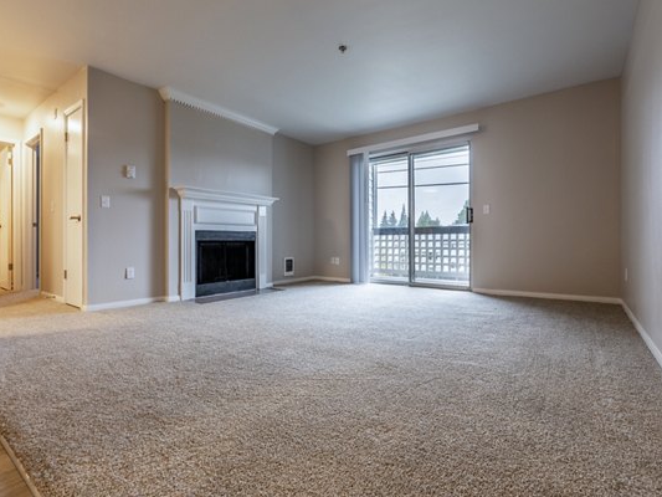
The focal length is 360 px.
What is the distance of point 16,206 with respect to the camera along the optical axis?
5003 mm

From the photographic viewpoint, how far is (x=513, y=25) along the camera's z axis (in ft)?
9.58

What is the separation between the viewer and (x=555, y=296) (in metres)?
4.16

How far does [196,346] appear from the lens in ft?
7.53

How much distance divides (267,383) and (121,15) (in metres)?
2.96

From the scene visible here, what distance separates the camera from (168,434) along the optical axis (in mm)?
1222

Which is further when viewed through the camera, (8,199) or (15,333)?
(8,199)

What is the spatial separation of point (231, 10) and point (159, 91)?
6.13 ft

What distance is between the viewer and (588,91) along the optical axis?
13.1 ft

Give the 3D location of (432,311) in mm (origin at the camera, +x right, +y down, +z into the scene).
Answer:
(980, 606, 3472)

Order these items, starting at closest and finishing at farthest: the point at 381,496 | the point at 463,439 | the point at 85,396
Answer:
the point at 381,496 < the point at 463,439 < the point at 85,396

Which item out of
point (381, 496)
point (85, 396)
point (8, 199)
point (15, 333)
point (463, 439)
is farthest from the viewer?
point (8, 199)

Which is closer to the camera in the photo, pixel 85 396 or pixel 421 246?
pixel 85 396

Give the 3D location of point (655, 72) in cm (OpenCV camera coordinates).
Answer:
(198, -107, 220)

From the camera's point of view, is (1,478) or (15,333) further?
(15,333)

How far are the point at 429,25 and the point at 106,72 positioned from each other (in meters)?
3.20

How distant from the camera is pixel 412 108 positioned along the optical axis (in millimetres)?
4729

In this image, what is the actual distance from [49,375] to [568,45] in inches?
178

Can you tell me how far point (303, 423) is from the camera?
50.9 inches

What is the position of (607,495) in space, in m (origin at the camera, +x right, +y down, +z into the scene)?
(0.71, 0.63, 0.92)

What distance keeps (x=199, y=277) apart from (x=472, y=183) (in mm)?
3724

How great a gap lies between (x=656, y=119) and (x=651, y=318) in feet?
4.00

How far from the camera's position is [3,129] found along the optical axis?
4882 mm
